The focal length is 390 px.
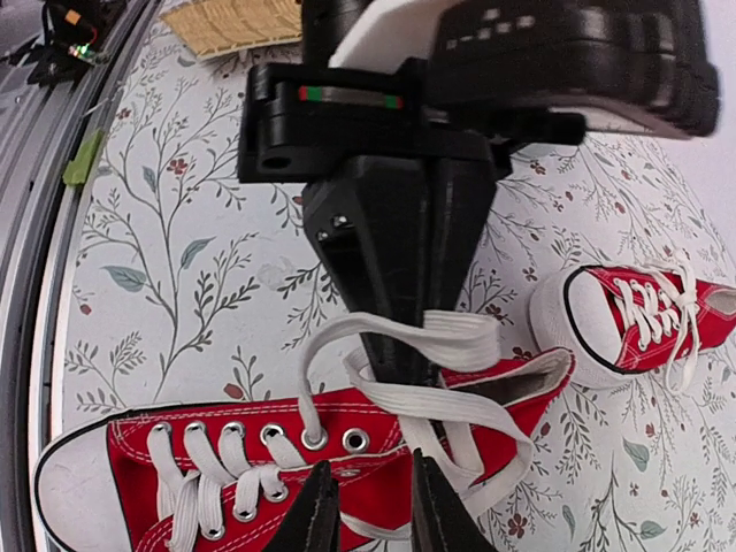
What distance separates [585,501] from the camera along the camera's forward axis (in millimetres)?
192

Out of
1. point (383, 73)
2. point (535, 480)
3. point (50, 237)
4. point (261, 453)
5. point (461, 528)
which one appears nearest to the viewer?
point (461, 528)

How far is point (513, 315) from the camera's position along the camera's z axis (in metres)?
0.250

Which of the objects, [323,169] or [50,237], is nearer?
[323,169]

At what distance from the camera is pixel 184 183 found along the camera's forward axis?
0.247 meters

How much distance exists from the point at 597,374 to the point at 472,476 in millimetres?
130

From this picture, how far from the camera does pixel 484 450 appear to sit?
0.498ft

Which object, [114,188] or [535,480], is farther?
[114,188]

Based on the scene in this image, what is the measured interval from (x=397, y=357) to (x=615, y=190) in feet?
1.223

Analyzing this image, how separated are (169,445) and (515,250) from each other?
0.255 meters

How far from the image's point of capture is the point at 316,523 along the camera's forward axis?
0.066m

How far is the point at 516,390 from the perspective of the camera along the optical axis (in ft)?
0.516

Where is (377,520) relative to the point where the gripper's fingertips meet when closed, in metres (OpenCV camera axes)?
(0.002, 0.046, 0.042)

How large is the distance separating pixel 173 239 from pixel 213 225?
2.8 cm

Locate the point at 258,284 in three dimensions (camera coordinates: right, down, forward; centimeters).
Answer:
(-6.5, 0.7, 22.2)

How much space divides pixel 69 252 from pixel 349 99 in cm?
23.8

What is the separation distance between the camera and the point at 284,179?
0.409 feet

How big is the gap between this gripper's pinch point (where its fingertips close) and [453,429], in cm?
5.7

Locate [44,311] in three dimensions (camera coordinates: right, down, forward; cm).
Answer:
(-21.4, 2.5, 19.5)

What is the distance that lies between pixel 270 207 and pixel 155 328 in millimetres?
108

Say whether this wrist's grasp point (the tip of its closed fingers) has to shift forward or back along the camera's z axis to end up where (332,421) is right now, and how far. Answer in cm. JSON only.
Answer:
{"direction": "forward", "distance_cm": 4.2}

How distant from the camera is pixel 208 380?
0.620ft

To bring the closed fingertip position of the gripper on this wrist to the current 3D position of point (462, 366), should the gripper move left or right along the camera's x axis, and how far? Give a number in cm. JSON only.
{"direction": "right", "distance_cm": 2.4}

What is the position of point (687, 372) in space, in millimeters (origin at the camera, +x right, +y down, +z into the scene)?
(214, 66, 198)

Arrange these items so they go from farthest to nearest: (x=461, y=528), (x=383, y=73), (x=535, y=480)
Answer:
(x=535, y=480)
(x=383, y=73)
(x=461, y=528)

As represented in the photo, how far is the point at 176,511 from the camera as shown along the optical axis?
0.377ft

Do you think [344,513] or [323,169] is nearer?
[323,169]
